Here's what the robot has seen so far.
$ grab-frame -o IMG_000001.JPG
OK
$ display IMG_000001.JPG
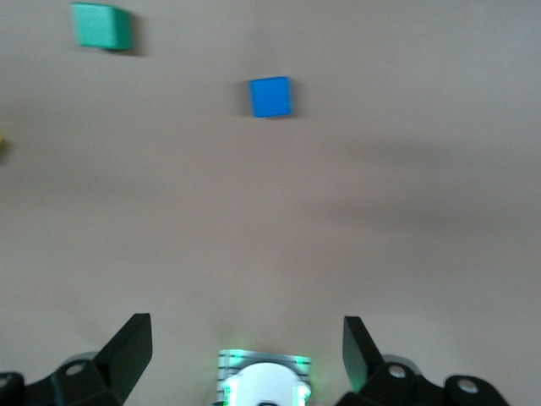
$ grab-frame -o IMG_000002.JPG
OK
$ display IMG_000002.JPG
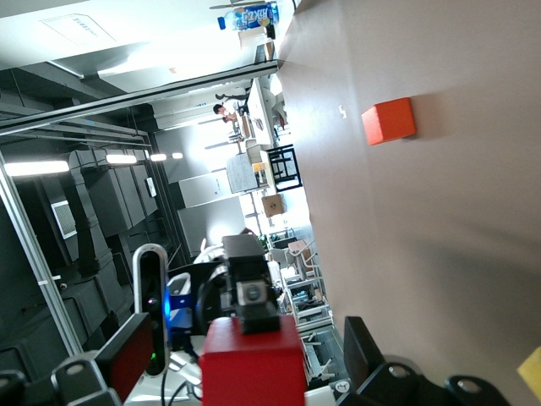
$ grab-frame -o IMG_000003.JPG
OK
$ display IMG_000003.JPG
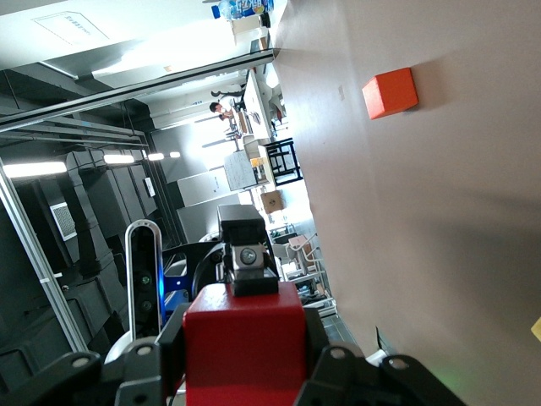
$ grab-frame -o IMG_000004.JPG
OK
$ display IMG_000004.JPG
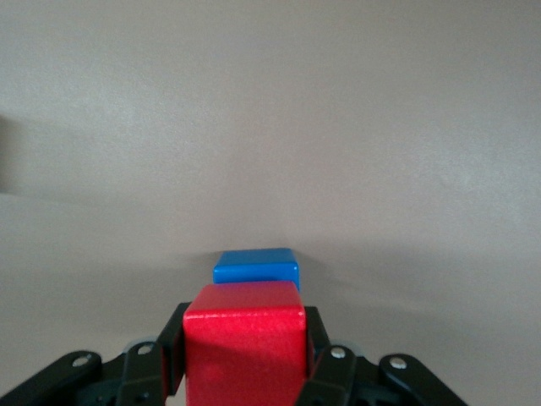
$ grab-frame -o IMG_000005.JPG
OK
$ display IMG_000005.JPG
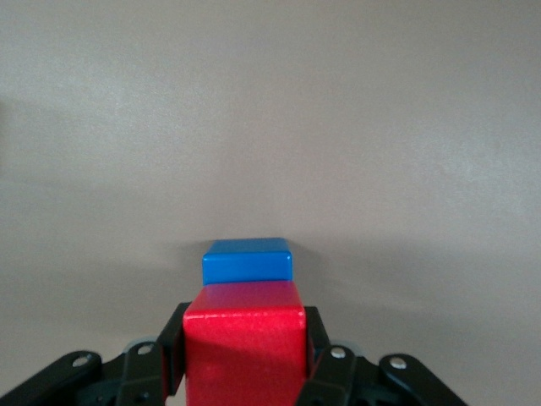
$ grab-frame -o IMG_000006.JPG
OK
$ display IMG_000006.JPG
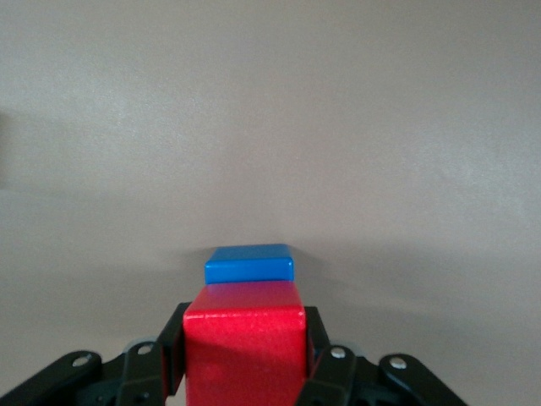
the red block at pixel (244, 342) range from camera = 132 millimetres
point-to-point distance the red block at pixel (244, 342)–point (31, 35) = 240 millimetres
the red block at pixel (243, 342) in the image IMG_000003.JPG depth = 132 millimetres
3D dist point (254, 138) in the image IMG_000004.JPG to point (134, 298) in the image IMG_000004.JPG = 142 millimetres
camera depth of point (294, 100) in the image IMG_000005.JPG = 220 millimetres
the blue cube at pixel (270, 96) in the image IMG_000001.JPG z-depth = 441 millimetres
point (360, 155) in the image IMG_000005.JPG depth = 224 millimetres
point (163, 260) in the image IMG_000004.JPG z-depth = 232 millimetres
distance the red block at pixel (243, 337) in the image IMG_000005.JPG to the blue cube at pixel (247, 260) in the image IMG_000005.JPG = 54 millimetres
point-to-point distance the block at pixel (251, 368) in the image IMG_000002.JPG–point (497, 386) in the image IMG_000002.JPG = 392 millimetres
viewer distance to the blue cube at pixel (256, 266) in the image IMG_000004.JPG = 190 millimetres
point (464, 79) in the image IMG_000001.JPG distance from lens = 467 millimetres
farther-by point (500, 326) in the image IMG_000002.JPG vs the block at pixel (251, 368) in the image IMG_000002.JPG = 207 millimetres
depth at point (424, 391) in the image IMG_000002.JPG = 101 millimetres
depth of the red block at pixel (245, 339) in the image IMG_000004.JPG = 132 millimetres
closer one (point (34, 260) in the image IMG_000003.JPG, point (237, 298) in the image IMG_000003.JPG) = point (237, 298) in the image IMG_000003.JPG
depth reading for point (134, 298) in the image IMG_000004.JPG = 233 millimetres
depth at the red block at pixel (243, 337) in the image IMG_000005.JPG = 132 millimetres
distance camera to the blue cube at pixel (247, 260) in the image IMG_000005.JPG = 181 millimetres
